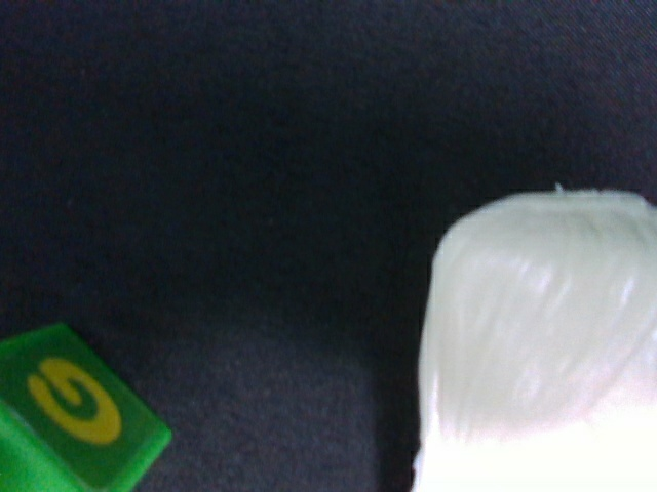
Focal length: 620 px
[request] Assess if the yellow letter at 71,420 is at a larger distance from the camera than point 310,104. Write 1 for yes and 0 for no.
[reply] 0
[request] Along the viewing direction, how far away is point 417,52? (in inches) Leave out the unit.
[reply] 4.8
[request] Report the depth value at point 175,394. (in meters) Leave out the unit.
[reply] 0.122
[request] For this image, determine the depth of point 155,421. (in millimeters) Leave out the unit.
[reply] 120
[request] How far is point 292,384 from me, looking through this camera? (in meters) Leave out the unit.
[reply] 0.122
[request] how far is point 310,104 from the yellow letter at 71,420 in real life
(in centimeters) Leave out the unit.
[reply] 7.0
